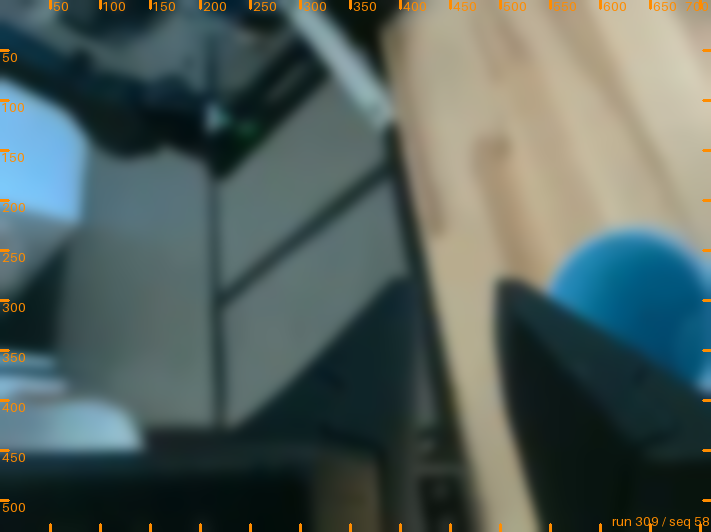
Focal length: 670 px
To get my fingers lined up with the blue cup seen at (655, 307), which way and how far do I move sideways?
4 in right

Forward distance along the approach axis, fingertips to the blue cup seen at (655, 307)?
7 in

